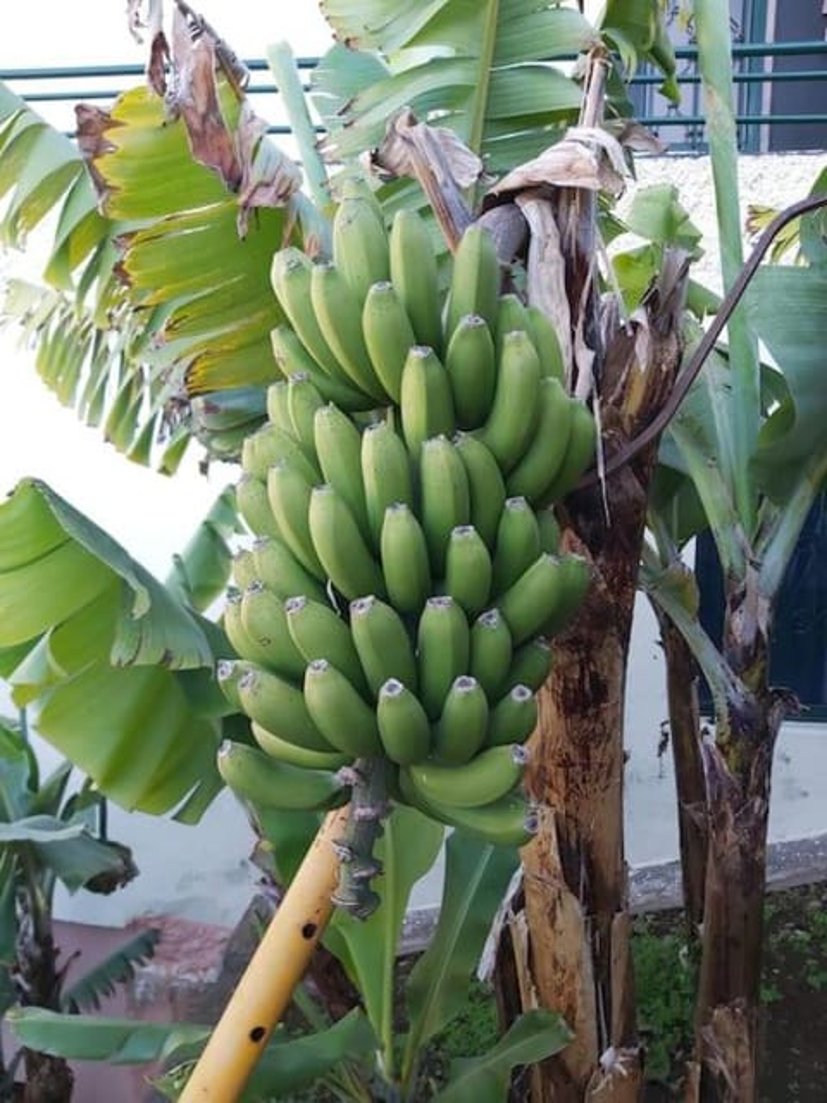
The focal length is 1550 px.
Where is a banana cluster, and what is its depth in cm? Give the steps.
Pixel: (400, 531)
Edge pixels: (395, 795), (416, 216)
Span in the image = √((416 - 395)² + (795 - 216)²) = 579 px
Actual span ≈ 54.4 cm
Distance = focal length · actual span / span in the image = 1550 · 54.4 / 579 = 145.6 cm
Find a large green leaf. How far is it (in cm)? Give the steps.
Pixel: (388, 917)
Edge pixels: (386, 1059), (414, 809)
Span in the image = √((414 - 386)² + (1059 - 809)²) = 252 px
Actual span ≈ 34.7 cm
Distance = focal length · actual span / span in the image = 1550 · 34.7 / 252 = 213.4 cm
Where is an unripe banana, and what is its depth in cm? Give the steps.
Pixel: (514, 402)
Edge pixels: (503, 473), (522, 331)
Span in the image = √((522 - 503)² + (473 - 331)²) = 143 px
Actual span ≈ 13.4 cm
Distance = focal length · actual span / span in the image = 1550 · 13.4 / 143 = 145.2 cm
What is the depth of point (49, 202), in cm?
228.6
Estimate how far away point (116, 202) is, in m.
1.98
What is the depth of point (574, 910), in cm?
190.1
